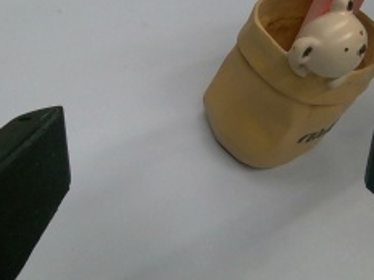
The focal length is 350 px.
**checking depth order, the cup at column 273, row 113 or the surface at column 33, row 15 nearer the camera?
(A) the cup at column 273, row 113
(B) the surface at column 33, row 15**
(A) the cup at column 273, row 113

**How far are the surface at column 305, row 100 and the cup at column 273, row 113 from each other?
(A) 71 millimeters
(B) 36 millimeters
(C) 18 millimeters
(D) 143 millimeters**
(C) 18 millimeters

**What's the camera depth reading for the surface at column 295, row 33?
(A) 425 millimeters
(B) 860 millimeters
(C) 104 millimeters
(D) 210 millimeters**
(D) 210 millimeters

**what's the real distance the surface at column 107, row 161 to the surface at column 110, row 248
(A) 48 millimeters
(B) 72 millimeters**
(A) 48 millimeters

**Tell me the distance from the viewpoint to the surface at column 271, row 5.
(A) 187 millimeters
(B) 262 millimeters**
(A) 187 millimeters

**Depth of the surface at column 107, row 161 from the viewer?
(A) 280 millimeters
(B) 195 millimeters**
(B) 195 millimeters

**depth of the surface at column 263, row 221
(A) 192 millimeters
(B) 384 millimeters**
(A) 192 millimeters

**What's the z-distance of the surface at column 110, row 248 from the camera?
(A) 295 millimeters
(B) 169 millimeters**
(B) 169 millimeters

